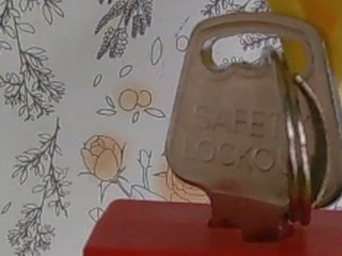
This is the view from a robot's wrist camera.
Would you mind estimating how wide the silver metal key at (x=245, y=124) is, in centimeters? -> Roughly 2.2 cm.
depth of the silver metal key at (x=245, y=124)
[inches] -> It's roughly 2.6 in from the lens.
